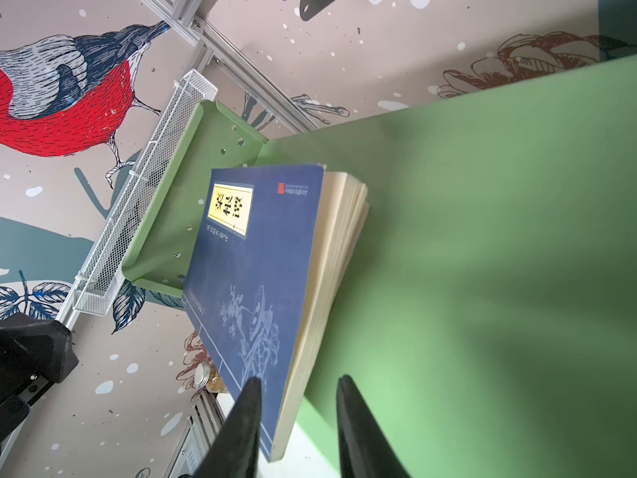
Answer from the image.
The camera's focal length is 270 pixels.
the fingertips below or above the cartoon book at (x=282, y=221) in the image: below
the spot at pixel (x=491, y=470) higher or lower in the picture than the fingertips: lower
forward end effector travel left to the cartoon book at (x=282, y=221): 8 centimeters
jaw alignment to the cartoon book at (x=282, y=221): left by 1 centimeter; up by 2 centimeters
